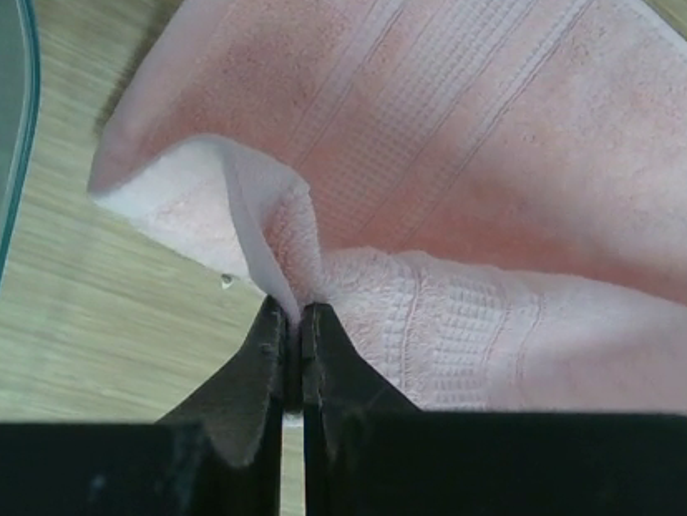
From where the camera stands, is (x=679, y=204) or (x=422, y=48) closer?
(x=422, y=48)

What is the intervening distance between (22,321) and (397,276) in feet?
0.534

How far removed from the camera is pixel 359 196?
274mm

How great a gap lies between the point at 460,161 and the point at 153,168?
12.9 cm

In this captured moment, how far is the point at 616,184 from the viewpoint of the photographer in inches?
12.09

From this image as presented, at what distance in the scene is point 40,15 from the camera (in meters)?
0.208

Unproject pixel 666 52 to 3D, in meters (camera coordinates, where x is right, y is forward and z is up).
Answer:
(0.135, 0.274, 0.086)

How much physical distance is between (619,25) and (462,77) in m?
0.067

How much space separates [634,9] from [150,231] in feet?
0.693

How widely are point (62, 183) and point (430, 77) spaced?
0.148m

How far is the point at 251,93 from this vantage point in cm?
24.1

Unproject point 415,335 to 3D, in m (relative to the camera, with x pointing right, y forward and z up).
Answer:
(0.027, 0.250, -0.029)

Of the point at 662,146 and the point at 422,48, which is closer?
the point at 422,48

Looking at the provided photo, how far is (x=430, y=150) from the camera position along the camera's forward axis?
273 mm

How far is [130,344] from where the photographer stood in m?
0.295

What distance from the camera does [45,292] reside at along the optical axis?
0.882ft

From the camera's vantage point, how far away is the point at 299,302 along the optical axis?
0.492 feet

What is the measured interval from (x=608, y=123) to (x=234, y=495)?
280 millimetres

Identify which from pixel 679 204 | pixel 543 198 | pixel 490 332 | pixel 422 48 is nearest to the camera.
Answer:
pixel 422 48

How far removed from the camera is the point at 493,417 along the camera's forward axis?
0.035 meters

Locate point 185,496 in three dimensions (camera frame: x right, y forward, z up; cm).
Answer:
(-0.8, 3.2, -1.2)

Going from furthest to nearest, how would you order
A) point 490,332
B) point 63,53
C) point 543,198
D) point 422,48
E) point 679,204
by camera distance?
1. point 679,204
2. point 543,198
3. point 490,332
4. point 422,48
5. point 63,53
